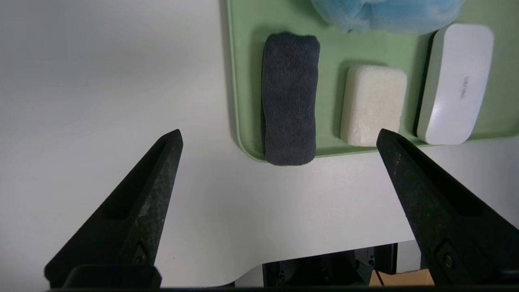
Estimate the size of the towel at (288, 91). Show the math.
Physical size: about 12.5 cm
Edge pixels: (286, 165), (291, 33)
Size in the image = sqrt((291 - 286)^2 + (165 - 33)^2) = 132 px
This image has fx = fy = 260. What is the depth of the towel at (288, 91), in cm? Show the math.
Depth = focal length * physical size / size in the image = 260 * 12.5 / 132 = 24.6 cm
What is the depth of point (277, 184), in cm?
31.3
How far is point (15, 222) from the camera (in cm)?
27.9
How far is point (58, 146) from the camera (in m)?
0.27
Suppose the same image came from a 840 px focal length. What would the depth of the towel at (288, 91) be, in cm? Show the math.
Depth = focal length * physical size / size in the image = 840 * 12.5 / 132 = 79.5 cm
